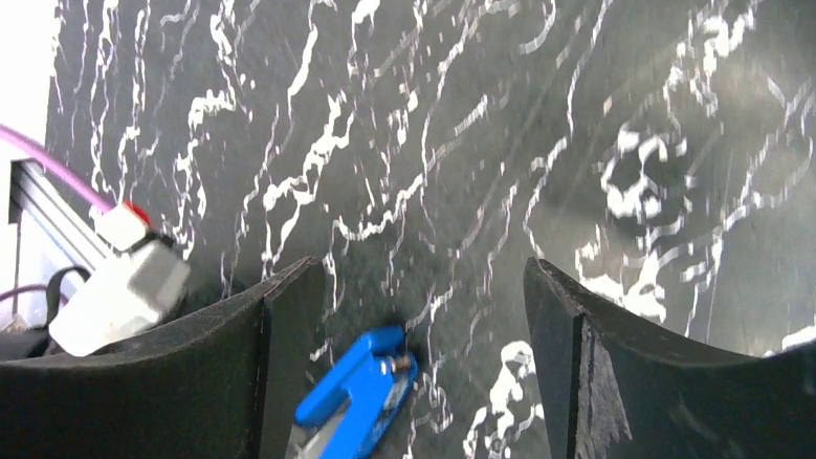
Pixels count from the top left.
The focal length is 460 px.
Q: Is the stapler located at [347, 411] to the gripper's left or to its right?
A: left
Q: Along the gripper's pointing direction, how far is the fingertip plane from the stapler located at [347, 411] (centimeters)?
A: 1.7
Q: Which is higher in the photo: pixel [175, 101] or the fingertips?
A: pixel [175, 101]
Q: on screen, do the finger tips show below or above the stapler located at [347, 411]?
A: above
